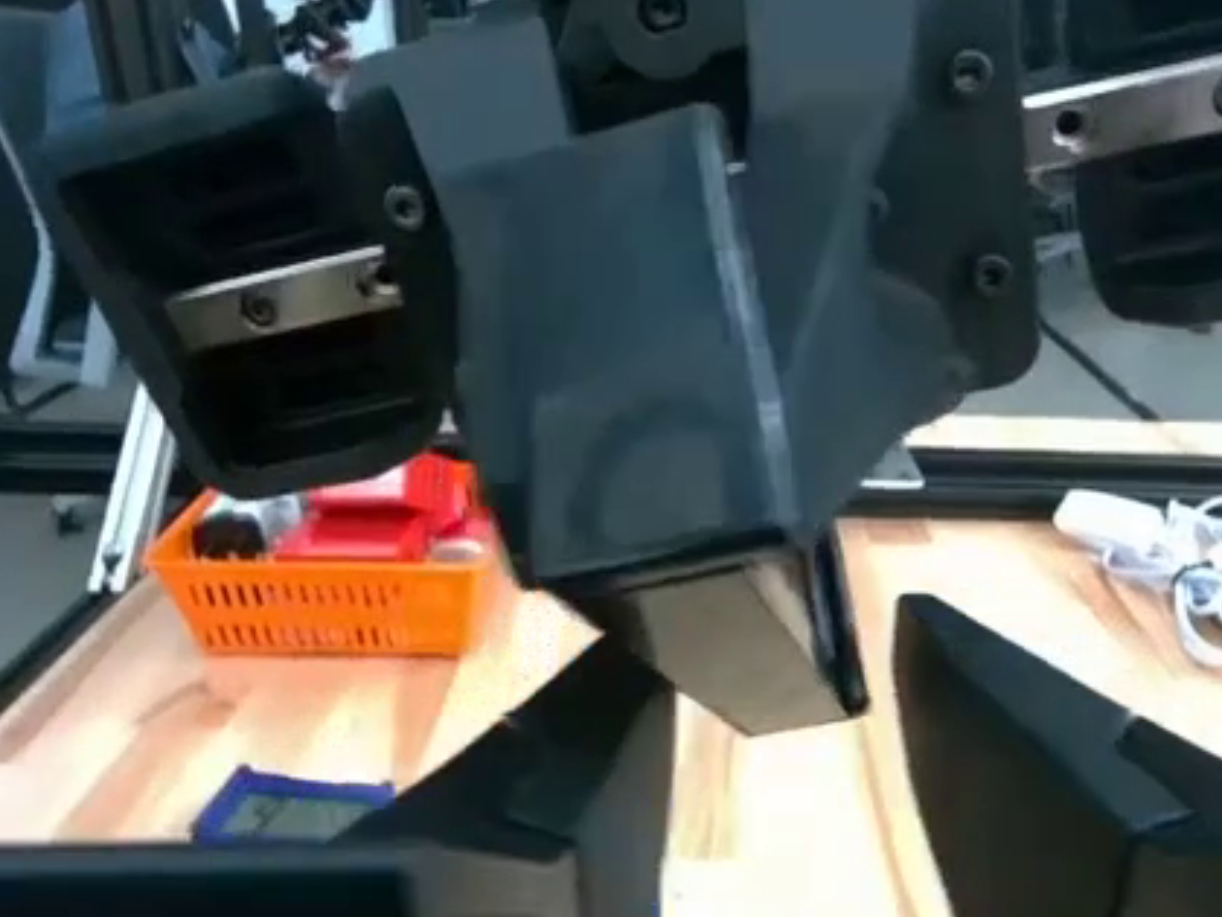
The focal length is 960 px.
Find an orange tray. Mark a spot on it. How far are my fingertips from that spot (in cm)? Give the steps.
Where the fingertips would meet: at (810, 658), depth ≈ 10.9 cm
Orange tray: at (260, 606), depth ≈ 44.8 cm
Forward = object depth − fingertip depth = 44.8 − 10.9 = 33.9 cm
Right of the fingertips ≈ -22.6 cm
Down from the fingertips ≈ 3.4 cm
Total distance = √(forward² + right² + down²) = √(33.9² + (-22.6)² + 3.4²) = 40.9 cm
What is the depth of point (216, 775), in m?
0.391
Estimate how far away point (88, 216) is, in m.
0.134
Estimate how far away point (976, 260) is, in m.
0.114
